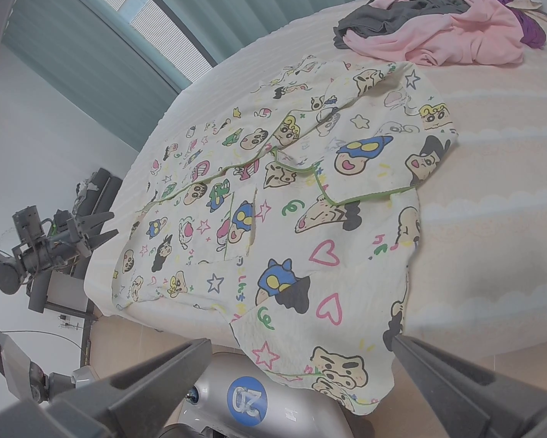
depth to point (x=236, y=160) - 12 inches.
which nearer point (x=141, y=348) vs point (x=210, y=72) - Point (x=141, y=348).
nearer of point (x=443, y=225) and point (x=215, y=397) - Point (x=443, y=225).
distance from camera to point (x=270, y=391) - 11 inches.
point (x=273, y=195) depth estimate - 8 inches.
